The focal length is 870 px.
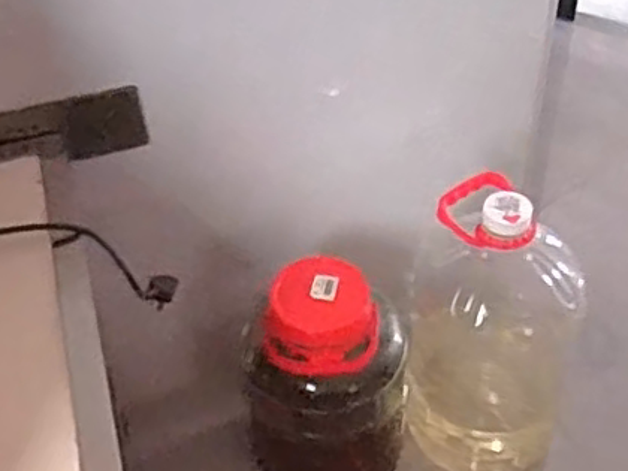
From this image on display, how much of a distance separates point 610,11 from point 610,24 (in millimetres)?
40

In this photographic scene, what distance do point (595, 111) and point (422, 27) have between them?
3.712 feet

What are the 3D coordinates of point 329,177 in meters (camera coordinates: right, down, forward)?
(0.022, -0.082, 1.223)

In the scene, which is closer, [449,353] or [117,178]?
[117,178]

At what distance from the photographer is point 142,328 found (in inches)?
48.84

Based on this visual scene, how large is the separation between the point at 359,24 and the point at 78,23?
349 mm

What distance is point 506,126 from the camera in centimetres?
122.1

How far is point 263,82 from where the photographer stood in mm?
1127

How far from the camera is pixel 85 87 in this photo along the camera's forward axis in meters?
1.028

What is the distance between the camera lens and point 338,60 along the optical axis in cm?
113.8

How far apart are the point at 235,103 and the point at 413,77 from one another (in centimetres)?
24.3

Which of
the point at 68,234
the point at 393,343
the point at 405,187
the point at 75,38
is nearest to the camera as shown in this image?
the point at 68,234

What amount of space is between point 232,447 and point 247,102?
1.664 feet

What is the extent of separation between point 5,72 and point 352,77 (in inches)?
17.03

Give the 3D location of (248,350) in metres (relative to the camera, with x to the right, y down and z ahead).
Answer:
(-0.090, 0.159, 1.219)

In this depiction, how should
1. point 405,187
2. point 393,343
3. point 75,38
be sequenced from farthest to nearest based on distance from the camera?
point 405,187 > point 393,343 > point 75,38

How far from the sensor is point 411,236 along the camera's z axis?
47.86 inches

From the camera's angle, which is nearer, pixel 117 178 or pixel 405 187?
pixel 117 178

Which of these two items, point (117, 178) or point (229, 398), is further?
point (229, 398)

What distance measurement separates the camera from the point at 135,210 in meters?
1.134

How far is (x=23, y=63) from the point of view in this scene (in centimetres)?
99.9

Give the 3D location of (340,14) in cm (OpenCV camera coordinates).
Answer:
(3.3, -28.1, 110.2)

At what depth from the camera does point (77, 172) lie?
1053mm
